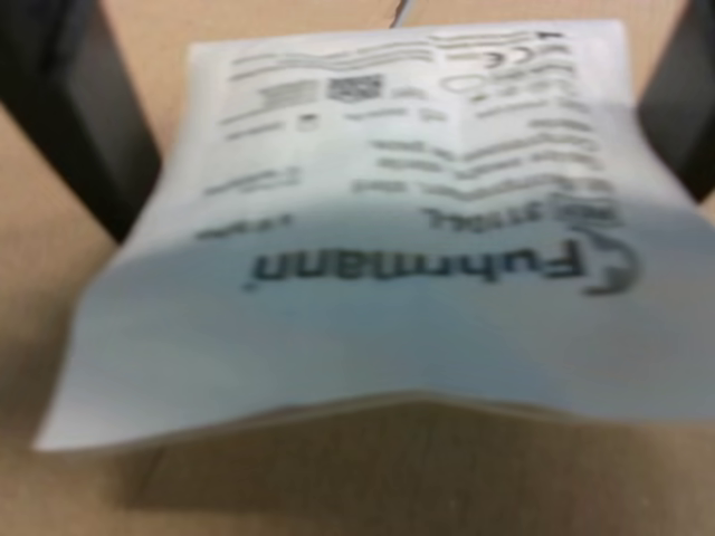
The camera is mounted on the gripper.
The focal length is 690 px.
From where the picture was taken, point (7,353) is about 10.1 centimeters away.
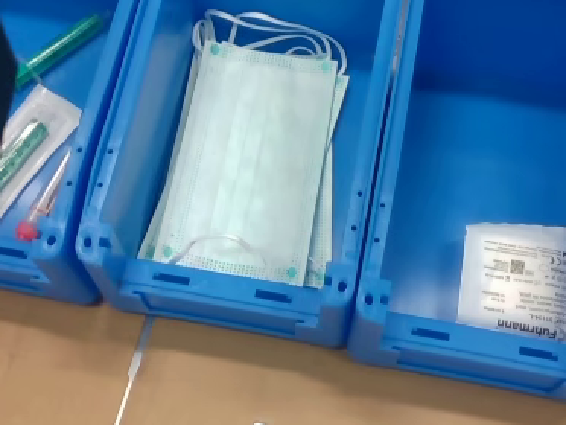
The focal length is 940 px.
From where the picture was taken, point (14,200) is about 62.5 centimeters away.
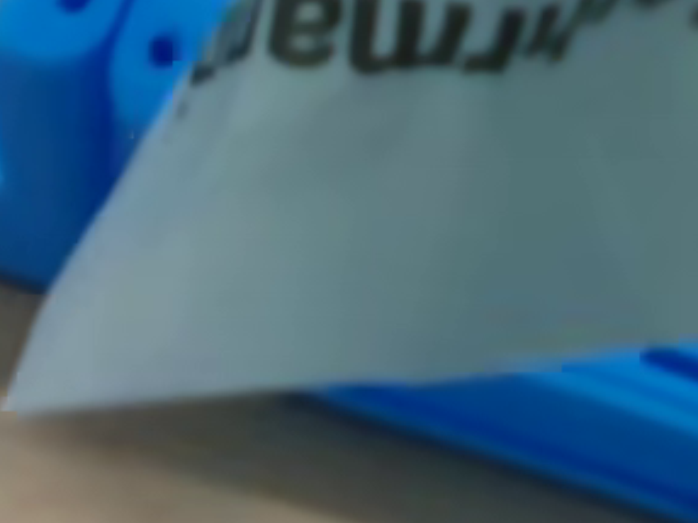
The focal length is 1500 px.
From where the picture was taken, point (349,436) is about 30.6 centimeters away.
